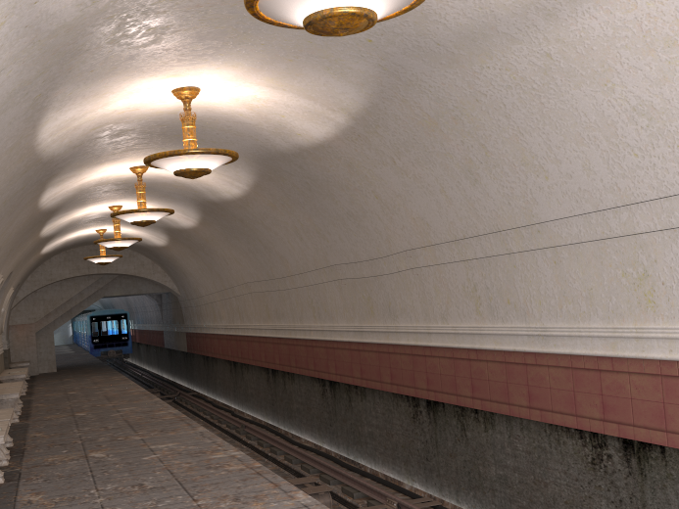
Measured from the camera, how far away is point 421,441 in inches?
448

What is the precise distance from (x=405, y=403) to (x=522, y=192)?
4773 mm

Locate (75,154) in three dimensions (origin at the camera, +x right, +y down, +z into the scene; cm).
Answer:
(-335, -128, 1104)

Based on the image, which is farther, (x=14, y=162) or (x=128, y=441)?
(x=128, y=441)

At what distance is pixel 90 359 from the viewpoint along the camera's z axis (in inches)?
1410

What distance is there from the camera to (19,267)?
2023 centimetres

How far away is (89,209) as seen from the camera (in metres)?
18.2

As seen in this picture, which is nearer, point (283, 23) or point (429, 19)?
point (283, 23)

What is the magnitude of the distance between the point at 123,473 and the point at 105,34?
15.5ft

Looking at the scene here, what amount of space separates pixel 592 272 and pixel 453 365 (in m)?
3.09

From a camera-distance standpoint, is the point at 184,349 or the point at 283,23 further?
the point at 184,349

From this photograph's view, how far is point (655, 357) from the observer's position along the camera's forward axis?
672 cm

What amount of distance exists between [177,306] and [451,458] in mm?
21027

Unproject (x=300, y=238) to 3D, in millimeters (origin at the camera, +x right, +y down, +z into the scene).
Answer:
(-641, -262, 14178)

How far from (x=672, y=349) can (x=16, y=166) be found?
21.7 feet

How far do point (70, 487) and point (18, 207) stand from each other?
4.68 meters

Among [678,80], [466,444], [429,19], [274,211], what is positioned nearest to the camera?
[678,80]

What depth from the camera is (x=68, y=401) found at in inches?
701

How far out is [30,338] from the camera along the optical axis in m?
28.2

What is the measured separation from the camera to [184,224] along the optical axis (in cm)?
1946

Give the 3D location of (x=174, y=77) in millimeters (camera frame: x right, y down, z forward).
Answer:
(-1652, -1773, 8749)

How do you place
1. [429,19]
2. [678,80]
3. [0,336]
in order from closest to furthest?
[678,80]
[429,19]
[0,336]

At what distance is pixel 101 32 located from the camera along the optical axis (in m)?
6.49
